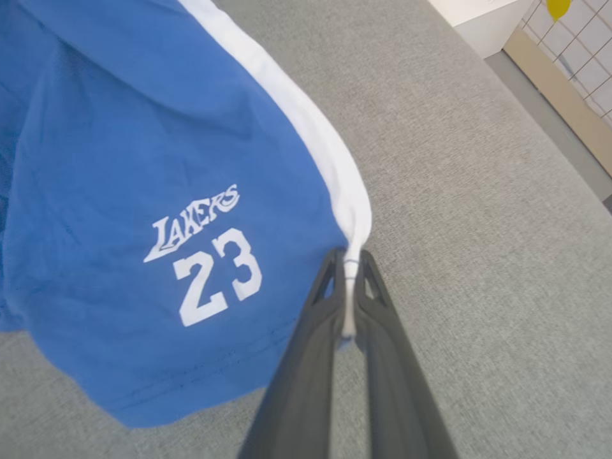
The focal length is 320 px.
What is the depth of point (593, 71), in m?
0.576
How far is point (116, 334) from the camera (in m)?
0.139
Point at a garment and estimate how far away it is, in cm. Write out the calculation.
Pixel: (188, 196)
Opposite edges: (21, 325), (268, 56)
Apparent size = sqrt((268 - 21)^2 + (325 - 56)^2) = 365 px
True size: about 16.4 cm
Distance = focal length * true size / apparent size = 320 * 16.4 / 365 = 14.4 cm
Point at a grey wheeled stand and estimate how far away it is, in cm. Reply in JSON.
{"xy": [276, 432], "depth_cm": 5.0}
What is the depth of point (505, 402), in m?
0.162
